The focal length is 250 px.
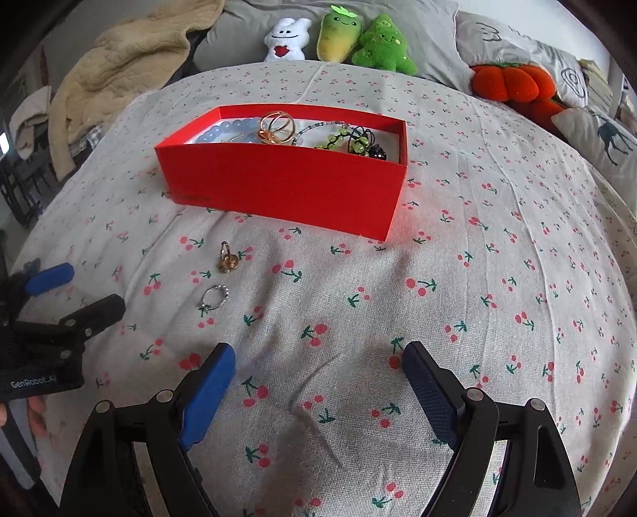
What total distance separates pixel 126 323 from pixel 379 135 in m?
0.23

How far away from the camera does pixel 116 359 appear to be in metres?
0.10

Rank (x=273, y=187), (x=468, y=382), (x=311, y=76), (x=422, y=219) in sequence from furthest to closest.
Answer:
(x=311, y=76) > (x=422, y=219) > (x=273, y=187) > (x=468, y=382)

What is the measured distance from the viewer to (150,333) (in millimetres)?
115

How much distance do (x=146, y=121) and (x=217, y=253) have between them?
0.52 meters

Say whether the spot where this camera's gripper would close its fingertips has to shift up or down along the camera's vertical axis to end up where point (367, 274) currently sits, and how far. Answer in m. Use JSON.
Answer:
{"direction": "up", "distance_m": 0.040}

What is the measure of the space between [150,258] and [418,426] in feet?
0.63

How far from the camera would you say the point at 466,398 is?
0.213 ft

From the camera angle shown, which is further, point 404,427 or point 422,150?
point 422,150

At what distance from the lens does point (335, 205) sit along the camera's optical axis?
0.14m

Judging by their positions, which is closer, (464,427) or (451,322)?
(464,427)

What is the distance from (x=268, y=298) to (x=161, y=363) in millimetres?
71

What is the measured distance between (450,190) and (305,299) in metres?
0.17

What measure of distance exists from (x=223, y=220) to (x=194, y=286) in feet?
0.18

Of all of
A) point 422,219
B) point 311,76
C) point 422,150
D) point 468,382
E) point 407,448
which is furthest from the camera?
point 311,76

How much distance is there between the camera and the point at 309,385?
103 mm

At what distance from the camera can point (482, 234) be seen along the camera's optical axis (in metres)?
0.16

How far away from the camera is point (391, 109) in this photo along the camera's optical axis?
278 mm

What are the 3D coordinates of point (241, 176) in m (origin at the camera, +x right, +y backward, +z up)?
(-0.050, -0.141, 0.066)

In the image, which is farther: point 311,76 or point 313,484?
point 311,76

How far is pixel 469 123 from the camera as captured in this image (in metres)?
0.28

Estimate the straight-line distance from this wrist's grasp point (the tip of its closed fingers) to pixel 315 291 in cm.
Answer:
3.1

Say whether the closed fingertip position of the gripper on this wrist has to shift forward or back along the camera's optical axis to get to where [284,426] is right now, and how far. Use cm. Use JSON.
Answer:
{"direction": "back", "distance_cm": 3.9}

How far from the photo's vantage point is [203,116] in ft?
0.56

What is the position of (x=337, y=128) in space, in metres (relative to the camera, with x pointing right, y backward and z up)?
(0.014, -0.173, 0.123)

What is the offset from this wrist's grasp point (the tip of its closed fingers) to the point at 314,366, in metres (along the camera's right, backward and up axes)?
(-0.004, 0.020, -0.004)

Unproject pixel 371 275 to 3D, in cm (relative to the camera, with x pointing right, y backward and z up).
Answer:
(3.0, -14.0, 0.3)
